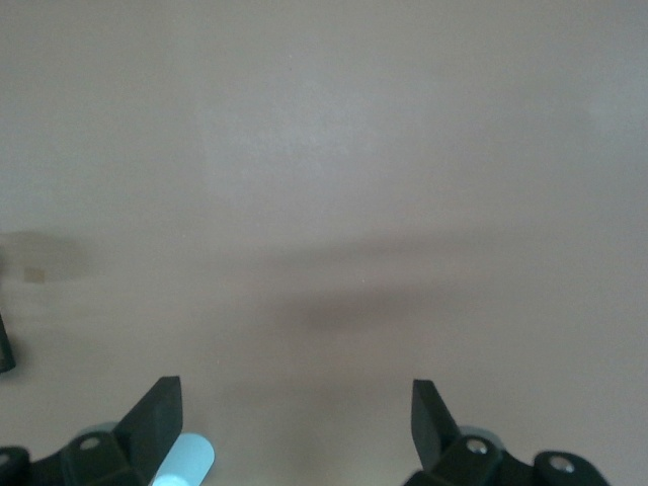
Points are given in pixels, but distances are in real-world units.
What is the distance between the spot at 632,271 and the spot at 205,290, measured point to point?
63.5 cm
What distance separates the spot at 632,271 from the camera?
57.5 cm
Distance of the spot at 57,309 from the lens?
59.2 cm
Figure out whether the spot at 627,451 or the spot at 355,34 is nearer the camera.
the spot at 355,34
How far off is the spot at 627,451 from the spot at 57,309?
92.1 cm
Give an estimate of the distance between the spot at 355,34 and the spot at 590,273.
48.3 cm
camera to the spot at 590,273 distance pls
57.6 cm
